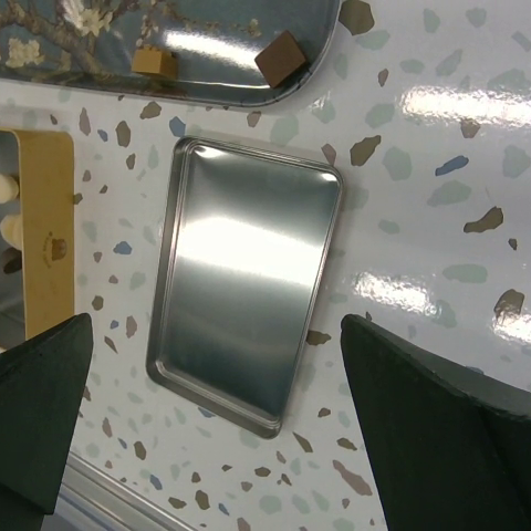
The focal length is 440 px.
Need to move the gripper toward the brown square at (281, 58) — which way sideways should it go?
right
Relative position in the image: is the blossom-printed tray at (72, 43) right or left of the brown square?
left
